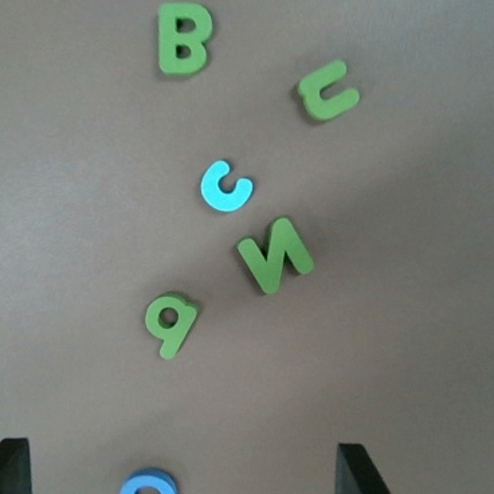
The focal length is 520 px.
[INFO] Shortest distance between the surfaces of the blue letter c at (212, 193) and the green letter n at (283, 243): 1.5 centimeters
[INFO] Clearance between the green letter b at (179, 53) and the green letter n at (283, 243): 8.1 centimeters
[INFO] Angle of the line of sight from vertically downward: 9°
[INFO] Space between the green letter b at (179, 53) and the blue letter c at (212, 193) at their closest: 4.2 centimeters
